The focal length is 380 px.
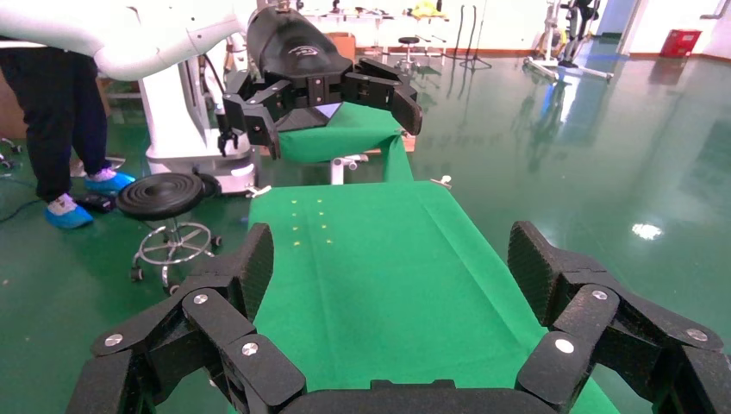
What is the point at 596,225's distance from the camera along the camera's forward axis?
6.706 ft

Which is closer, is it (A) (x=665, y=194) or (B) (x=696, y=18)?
(A) (x=665, y=194)

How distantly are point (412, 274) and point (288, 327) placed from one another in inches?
11.01

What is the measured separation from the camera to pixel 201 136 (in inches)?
77.70

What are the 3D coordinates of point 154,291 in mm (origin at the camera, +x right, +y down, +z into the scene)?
(-847, 317, 1484)

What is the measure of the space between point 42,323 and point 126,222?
2.055 feet

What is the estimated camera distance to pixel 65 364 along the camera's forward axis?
1.217m

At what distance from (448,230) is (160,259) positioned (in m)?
1.299

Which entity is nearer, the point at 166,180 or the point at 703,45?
the point at 166,180

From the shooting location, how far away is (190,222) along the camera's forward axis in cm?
184.6

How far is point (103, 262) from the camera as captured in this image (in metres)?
1.621

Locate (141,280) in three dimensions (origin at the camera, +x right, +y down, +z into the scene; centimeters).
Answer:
(-92.8, 28.5, 153.2)

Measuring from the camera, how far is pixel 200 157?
199.7 cm

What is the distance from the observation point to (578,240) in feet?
6.339

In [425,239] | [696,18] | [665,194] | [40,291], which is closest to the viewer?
[425,239]

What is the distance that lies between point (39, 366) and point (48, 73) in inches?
44.24

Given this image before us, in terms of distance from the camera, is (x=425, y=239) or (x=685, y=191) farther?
(x=685, y=191)

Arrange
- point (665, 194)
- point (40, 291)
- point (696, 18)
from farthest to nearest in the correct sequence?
point (696, 18), point (665, 194), point (40, 291)

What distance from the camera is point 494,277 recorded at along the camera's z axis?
31.54 inches

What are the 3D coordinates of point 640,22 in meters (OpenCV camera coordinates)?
(3.672, -2.534, 5.007)

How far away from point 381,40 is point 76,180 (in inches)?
143.71

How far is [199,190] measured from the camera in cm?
145.8

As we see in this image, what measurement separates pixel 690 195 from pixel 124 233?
10.547 feet
